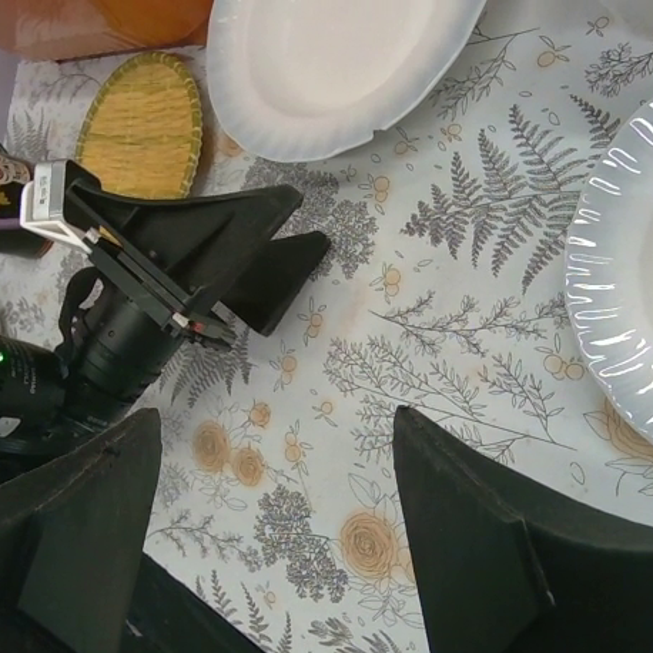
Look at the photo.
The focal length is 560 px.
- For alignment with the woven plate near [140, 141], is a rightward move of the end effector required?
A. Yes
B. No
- B. No
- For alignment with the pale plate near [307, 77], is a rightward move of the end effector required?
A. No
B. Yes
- B. Yes
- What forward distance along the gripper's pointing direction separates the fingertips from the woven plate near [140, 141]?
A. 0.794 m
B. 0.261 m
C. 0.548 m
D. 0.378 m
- D. 0.378 m
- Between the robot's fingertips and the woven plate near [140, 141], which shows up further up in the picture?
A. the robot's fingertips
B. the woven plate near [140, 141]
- B. the woven plate near [140, 141]
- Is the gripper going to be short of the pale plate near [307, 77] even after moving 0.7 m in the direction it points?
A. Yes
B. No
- B. No
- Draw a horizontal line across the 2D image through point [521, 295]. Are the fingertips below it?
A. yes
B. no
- A. yes
